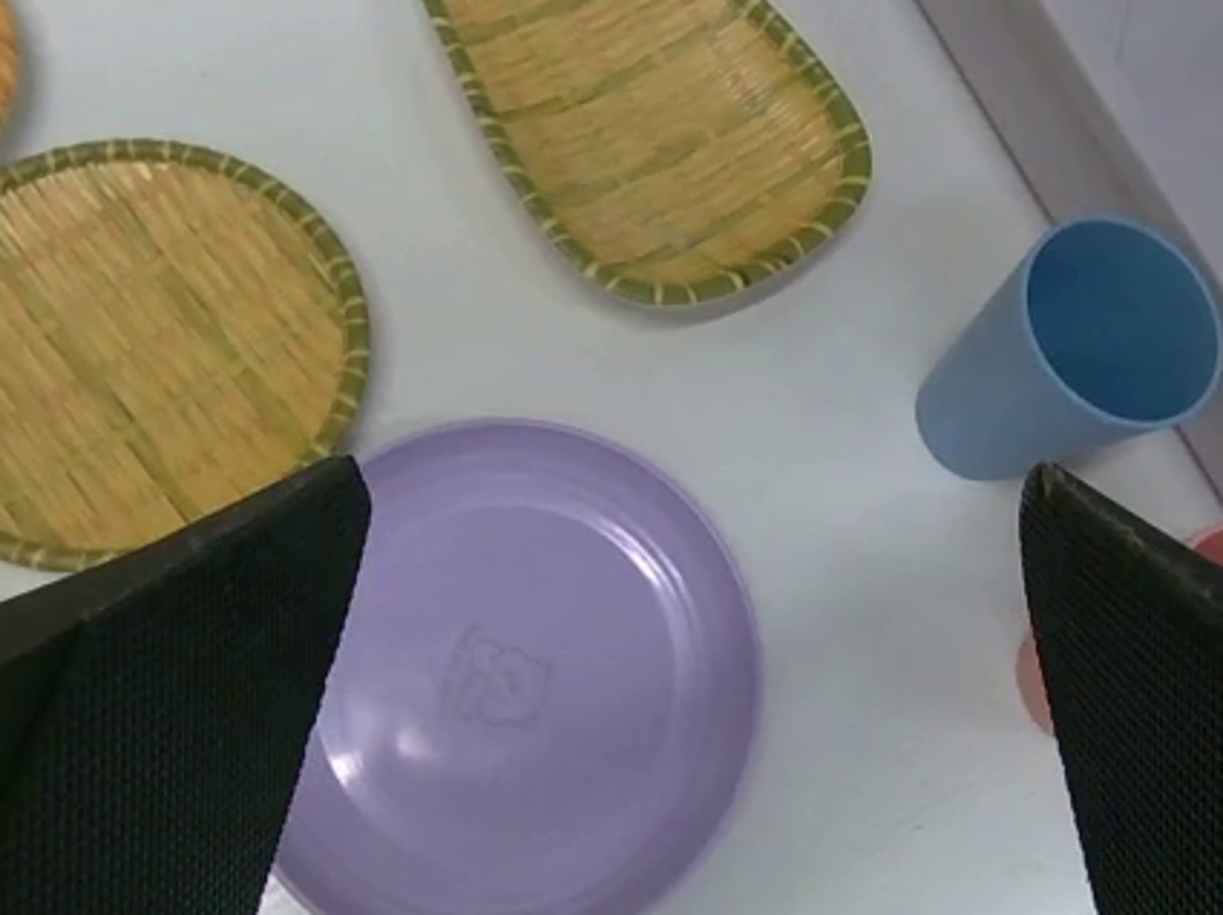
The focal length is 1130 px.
Turning the image 90 degrees clockwise, in which half would the blue cup land, top or bottom?
(1) bottom (2) top
1
To get rid of the blue cup with a single half-width crop, which side should I cut away, left or right?
(1) left (2) right
2
